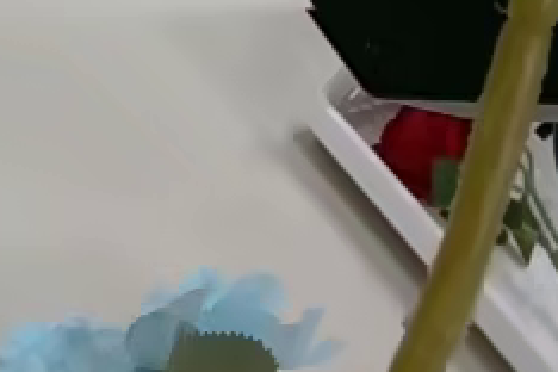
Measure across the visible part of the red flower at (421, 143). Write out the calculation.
Actual size ≈ 4.7 cm
Edges: (392, 121), (441, 159)
Size in pixels = √((441 - 392)² + (159 - 121)²) = 62 px
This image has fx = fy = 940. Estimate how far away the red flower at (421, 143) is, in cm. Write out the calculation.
Depth = focal length × actual size / size in pixels = 940 × 4.7 / 62 = 71.3 cm
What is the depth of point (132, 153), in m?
0.56
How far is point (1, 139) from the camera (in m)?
0.50
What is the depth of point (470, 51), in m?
0.12
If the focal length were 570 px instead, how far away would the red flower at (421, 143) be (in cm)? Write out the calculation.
Depth = focal length × actual size / size in pixels = 570 × 4.7 / 62 = 43.2 cm
